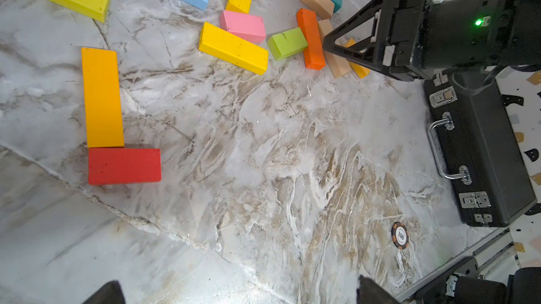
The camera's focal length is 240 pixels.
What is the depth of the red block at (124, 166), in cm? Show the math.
Real size ≈ 3.0 cm
Endpoints: (124, 148), (124, 183)
Size in the image = 183 - 148 = 35 px
Distance = focal length × real size / size in the image = 240 × 3.0 / 35 = 20.6 cm
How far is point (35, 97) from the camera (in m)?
0.211
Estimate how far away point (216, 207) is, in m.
0.261
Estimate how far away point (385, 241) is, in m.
0.369
